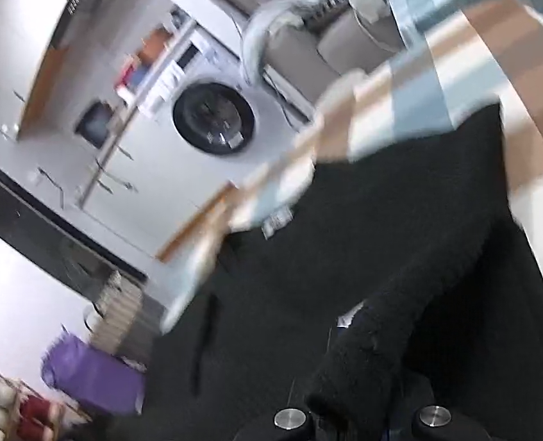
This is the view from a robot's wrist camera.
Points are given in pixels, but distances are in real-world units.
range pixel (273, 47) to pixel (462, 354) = 5.7 feet.
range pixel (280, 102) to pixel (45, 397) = 6.6 feet.
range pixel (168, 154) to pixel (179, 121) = 1.3 feet.
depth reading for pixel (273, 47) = 5.5 feet.
